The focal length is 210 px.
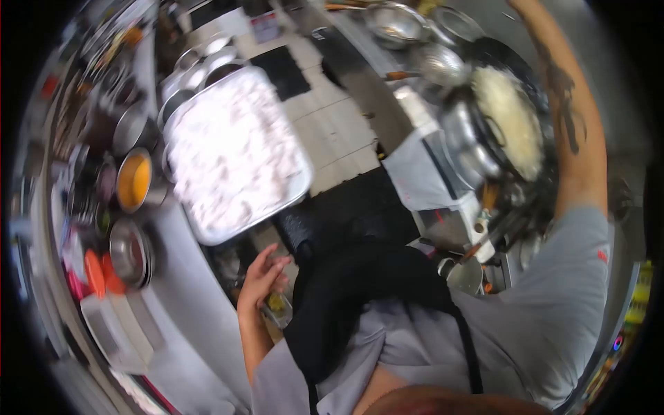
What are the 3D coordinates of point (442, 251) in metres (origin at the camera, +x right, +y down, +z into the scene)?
(0.700, 0.260, 1.238)

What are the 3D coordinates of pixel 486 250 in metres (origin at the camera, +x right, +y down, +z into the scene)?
(0.584, 0.150, 0.650)

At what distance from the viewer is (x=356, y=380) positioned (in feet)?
0.514

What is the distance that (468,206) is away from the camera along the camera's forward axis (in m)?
0.677

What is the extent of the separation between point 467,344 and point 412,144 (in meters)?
0.740

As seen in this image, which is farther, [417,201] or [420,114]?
[417,201]

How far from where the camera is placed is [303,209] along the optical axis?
1.430 meters

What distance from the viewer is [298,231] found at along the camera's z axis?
4.716 feet

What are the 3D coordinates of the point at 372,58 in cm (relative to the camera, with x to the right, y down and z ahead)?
(14.7, -59.2, 65.8)

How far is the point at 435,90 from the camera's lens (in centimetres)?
72.7

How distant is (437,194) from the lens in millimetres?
778

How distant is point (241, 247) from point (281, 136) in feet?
2.281

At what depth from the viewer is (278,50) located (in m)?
1.398

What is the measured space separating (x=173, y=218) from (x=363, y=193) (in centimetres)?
114.2

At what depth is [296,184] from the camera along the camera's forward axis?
1.741ft

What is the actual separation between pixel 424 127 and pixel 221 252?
3.306 feet

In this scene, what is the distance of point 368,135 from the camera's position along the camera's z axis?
1332 mm

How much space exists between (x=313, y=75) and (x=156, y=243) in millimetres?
1438

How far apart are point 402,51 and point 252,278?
100.1 centimetres
